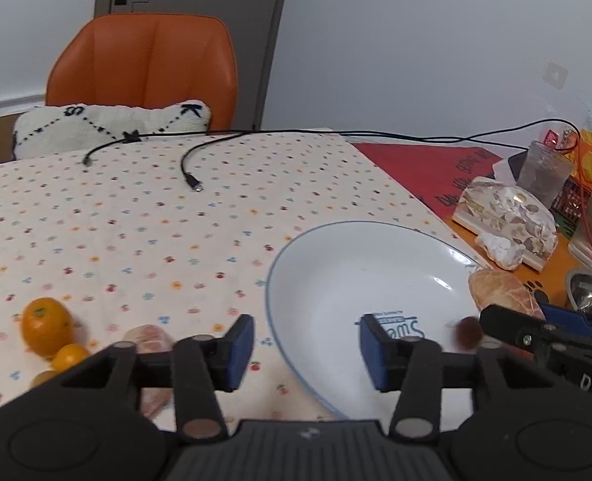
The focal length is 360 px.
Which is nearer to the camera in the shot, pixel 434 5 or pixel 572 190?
pixel 572 190

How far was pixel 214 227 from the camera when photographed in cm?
33.2

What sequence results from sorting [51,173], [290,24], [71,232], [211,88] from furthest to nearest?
[290,24], [211,88], [51,173], [71,232]

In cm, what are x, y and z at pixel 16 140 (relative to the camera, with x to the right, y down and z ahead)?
(-62.4, -21.8, 60.3)

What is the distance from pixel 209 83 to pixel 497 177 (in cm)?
63.1

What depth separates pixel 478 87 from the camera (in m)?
0.807

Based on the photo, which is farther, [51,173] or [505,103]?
[505,103]

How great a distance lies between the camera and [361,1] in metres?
1.083

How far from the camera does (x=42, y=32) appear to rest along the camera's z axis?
1.044 m

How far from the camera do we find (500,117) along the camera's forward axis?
30.40 inches

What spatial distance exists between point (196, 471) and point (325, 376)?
0.593 feet

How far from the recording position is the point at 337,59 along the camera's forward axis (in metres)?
1.266

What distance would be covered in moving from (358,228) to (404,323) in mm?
91

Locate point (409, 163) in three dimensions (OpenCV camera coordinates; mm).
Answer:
(188, -129, 574)

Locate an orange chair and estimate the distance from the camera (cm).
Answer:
[145, 58], 74.4 cm

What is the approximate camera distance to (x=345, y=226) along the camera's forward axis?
307 mm

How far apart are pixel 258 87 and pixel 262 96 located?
2.36 inches

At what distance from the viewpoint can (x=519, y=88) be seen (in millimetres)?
706
